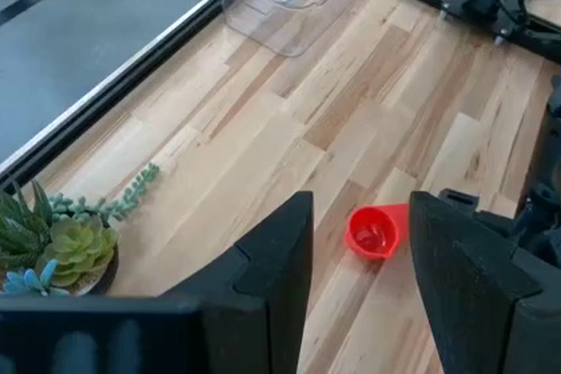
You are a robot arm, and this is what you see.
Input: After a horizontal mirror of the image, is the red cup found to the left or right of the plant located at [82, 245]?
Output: Left
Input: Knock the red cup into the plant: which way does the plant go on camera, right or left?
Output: Left
